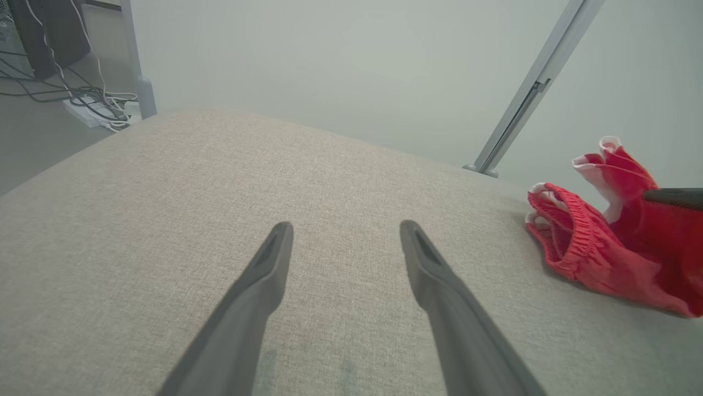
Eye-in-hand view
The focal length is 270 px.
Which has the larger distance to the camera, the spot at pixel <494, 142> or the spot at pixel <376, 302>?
the spot at pixel <494, 142>
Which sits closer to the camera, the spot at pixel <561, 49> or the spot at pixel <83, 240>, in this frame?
the spot at pixel <83, 240>
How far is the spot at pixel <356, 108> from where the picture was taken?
71.7 cm
